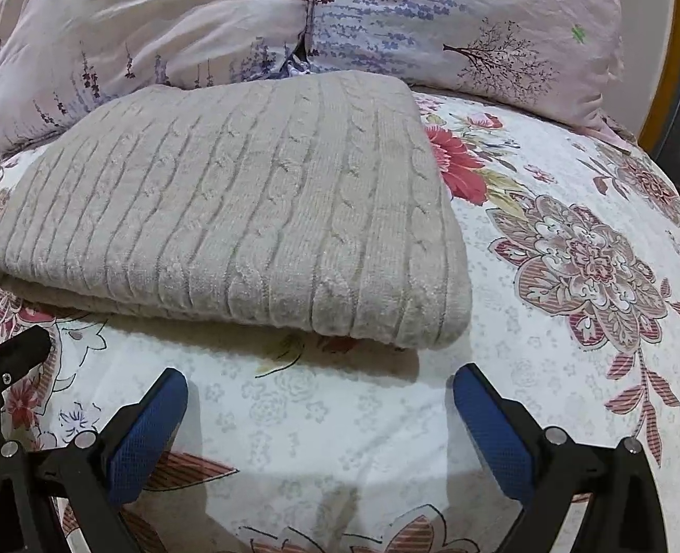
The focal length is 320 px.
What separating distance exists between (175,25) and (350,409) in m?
0.358

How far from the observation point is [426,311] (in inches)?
3.51

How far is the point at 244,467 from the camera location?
87mm

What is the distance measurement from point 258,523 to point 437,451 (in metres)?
0.062

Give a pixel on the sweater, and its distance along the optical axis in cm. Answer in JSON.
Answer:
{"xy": [239, 221], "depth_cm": 10.2}

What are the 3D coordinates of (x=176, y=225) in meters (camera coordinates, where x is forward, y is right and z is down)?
(0.101, -0.057, -0.018)

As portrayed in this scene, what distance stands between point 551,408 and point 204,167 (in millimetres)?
170

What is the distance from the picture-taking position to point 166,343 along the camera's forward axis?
0.113 metres

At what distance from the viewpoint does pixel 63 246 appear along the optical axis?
9.5 cm

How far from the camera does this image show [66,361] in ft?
0.334

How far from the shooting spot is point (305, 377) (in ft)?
0.352

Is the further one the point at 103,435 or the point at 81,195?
the point at 81,195

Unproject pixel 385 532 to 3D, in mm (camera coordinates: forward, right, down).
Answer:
(75, 15, 78)

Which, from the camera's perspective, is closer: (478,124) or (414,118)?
(414,118)

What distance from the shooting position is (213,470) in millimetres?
85

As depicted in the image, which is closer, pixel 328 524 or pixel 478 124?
pixel 328 524

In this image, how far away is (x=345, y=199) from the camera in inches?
4.28

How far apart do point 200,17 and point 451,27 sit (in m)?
0.252
